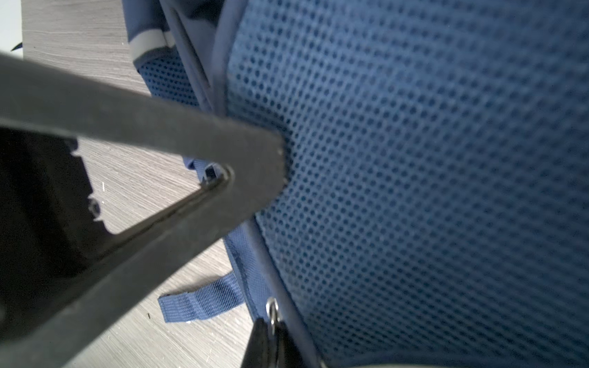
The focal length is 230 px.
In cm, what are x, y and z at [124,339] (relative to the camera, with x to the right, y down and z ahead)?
(-21.1, 17.9, 26.6)

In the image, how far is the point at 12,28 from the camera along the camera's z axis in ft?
1.114

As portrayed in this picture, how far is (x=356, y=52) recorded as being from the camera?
54 millimetres

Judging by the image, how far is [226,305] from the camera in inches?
7.45

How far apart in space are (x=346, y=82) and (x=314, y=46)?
0.035ft

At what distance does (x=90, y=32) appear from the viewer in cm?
25.4

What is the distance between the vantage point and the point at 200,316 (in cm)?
20.3

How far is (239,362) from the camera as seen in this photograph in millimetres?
185

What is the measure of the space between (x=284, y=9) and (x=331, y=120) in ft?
0.084

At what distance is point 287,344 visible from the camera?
0.259 ft

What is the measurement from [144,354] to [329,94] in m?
0.330

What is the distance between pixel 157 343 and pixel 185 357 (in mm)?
45

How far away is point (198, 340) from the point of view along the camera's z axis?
0.206m

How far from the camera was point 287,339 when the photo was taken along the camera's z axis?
0.268 feet

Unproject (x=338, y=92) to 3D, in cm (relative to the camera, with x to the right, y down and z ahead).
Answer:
(1.0, -1.9, 5.6)

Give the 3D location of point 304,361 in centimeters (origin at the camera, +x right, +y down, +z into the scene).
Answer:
(0.3, 5.1, 7.0)
